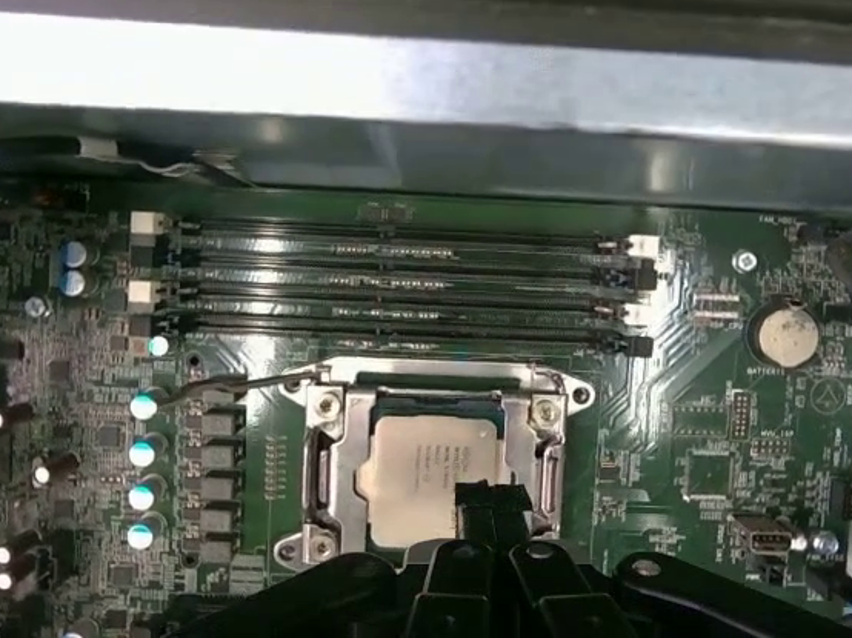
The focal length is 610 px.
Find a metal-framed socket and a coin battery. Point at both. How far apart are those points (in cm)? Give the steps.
Metal-framed socket: at (325, 441), depth ≈ 19.8 cm
Coin battery: at (783, 334), depth ≈ 19.9 cm
Offset across the image ≈ 15.4 cm
Depth offset = 19.9 - 19.8 = 0.1 cm
Total distance = √(offset across the image² + depth offset²) = √(15.4² + 0.1²) = 15.4 cm
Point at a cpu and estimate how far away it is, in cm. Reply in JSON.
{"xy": [419, 457], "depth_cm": 19.4}
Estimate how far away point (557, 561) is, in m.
0.11
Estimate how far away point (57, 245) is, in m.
0.20
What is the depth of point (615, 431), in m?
0.20
